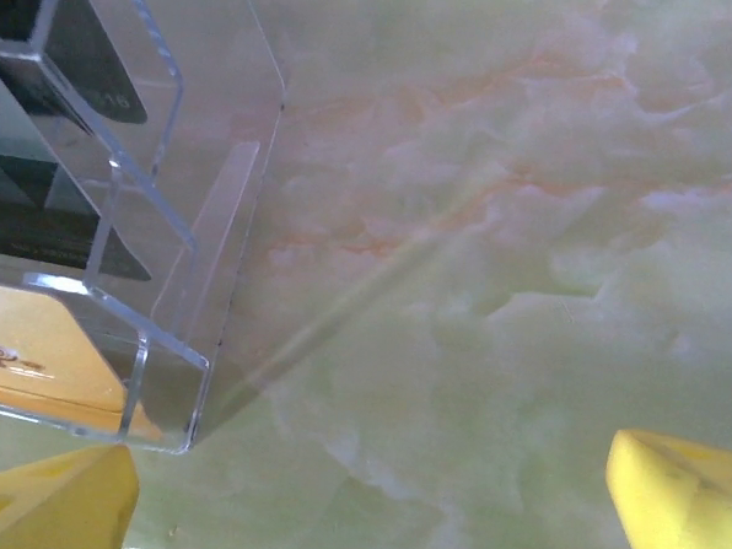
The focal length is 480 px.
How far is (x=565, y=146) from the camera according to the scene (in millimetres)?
126

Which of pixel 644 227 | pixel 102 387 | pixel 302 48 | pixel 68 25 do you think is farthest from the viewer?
pixel 302 48

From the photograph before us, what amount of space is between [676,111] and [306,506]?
13.8 centimetres

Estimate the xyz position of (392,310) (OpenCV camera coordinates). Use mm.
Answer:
(7, 9, 120)

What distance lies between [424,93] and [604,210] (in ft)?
0.19

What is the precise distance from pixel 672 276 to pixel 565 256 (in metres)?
0.03

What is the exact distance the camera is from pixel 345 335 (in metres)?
0.12

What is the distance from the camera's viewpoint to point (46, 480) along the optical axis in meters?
0.07

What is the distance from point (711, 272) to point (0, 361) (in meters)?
0.16

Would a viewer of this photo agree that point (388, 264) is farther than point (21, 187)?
Yes

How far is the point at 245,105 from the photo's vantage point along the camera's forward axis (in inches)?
5.45

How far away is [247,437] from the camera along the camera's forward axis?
4.57 inches

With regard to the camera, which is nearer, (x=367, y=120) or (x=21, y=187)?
(x=21, y=187)

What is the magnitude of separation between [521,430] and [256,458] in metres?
0.06

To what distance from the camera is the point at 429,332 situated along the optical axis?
0.12 metres

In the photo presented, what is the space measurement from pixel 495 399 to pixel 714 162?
83 mm

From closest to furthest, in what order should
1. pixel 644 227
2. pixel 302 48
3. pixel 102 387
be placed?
pixel 102 387, pixel 644 227, pixel 302 48

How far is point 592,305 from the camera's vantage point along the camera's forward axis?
116 millimetres

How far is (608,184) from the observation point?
0.404ft

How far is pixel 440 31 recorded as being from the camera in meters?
0.14

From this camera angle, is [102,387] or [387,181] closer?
[102,387]

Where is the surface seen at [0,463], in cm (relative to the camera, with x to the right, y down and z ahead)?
(-9.3, 4.8, 12.0)

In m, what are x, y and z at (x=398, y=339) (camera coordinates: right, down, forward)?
(0.008, 0.016, 0.118)
